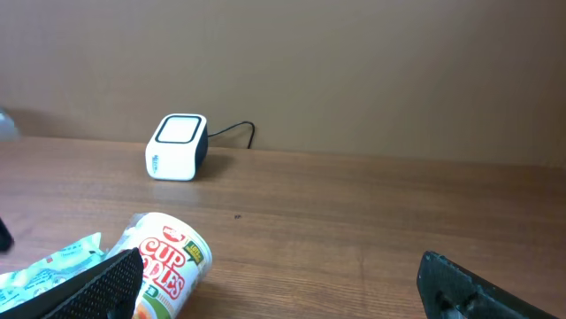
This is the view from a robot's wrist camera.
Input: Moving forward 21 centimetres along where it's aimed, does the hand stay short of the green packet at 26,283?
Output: Nope
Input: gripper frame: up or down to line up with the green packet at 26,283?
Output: Down
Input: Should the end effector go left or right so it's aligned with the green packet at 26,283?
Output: Left
